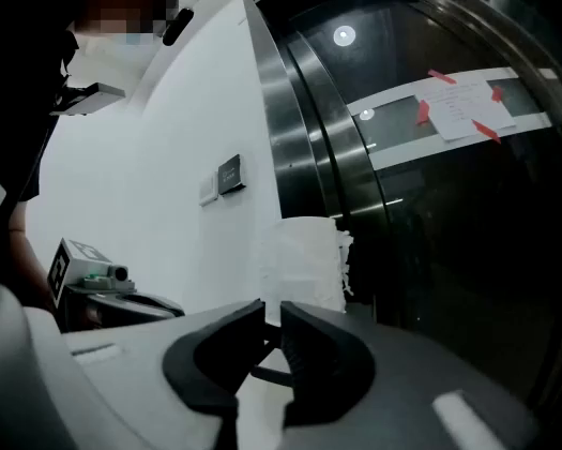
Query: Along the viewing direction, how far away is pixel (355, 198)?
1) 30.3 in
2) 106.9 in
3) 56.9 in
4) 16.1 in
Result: 4) 16.1 in
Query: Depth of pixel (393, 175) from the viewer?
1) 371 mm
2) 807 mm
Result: 1) 371 mm
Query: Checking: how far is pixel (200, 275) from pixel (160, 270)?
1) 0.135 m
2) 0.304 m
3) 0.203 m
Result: 2) 0.304 m
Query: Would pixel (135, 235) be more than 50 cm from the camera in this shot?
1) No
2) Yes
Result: 2) Yes
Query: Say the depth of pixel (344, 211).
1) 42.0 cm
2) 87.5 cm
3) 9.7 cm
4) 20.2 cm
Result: 1) 42.0 cm
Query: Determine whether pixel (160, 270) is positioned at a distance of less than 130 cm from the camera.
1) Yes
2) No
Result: 1) Yes
